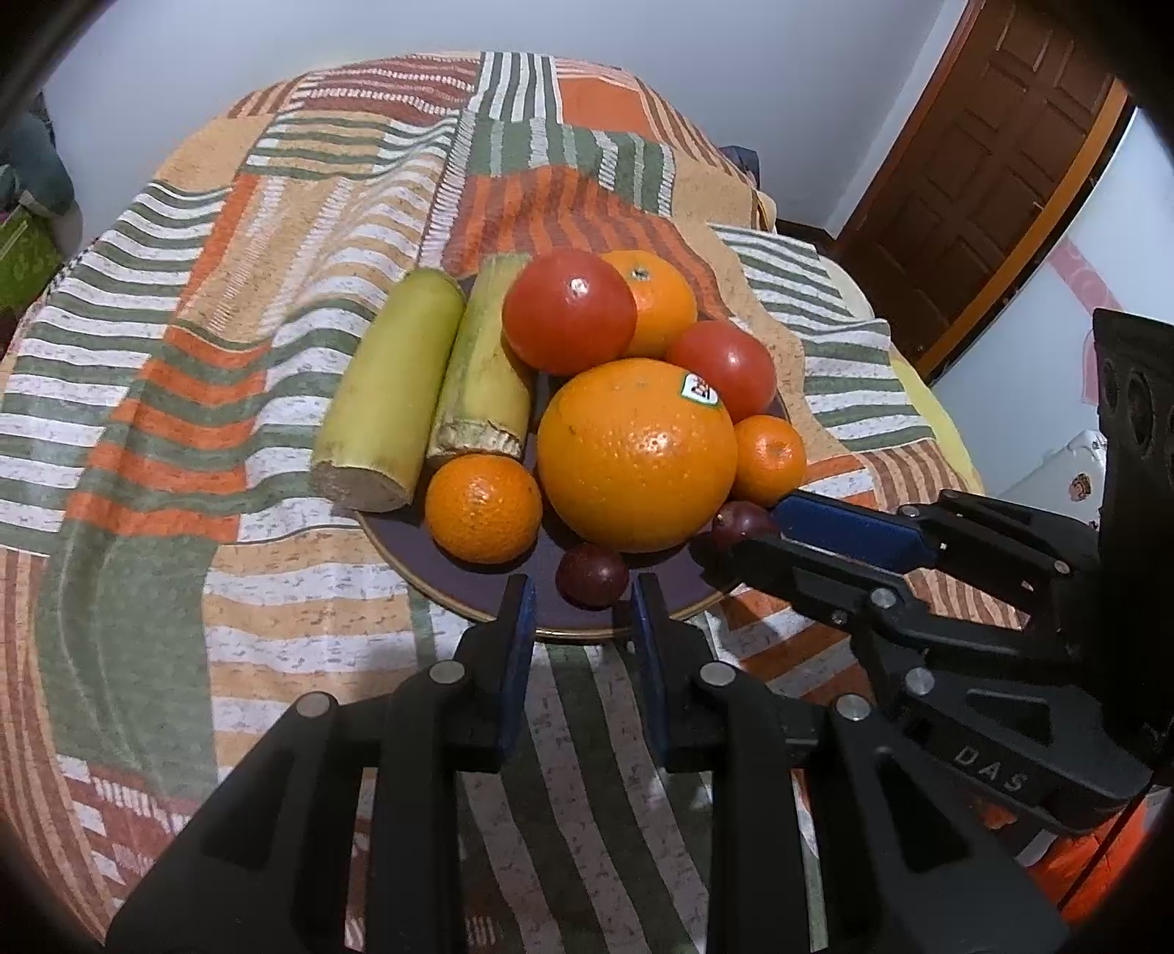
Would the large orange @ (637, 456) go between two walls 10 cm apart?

Yes

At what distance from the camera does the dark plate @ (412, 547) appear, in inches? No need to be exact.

About 5 in

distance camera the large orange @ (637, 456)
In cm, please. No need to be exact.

About 12 cm

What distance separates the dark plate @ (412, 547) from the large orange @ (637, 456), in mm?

About 78 mm

